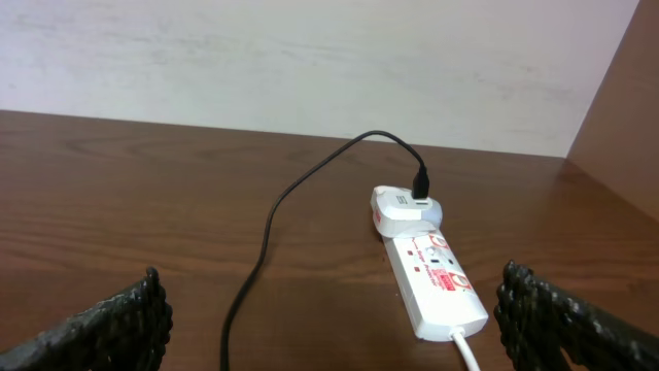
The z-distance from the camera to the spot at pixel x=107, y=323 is 7.2 centimeters.
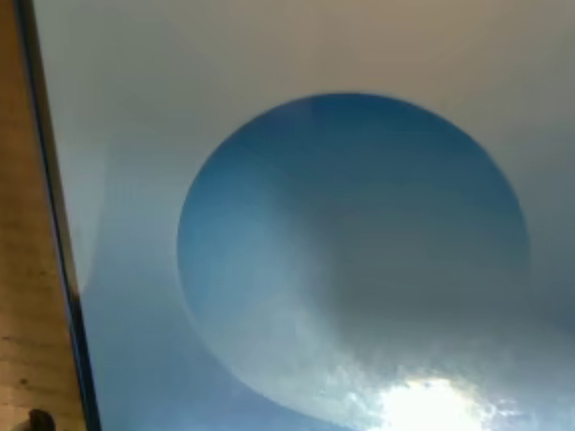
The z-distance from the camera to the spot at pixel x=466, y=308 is 8.1 centimeters.
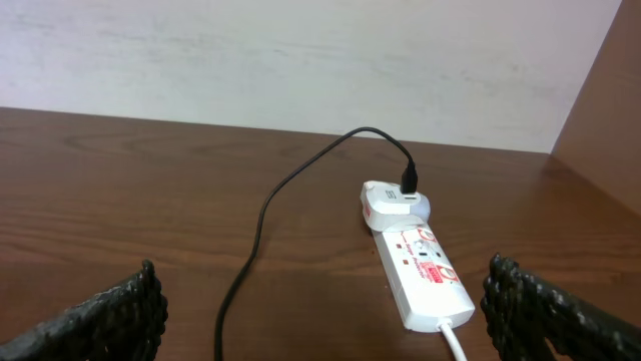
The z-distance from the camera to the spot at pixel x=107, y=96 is 56.1 centimeters.
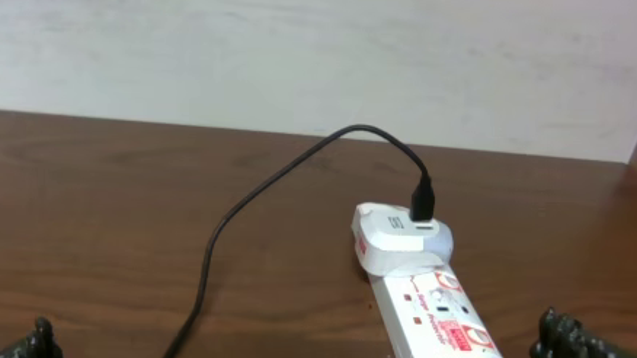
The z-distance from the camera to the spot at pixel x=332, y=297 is 35.5 centimeters.
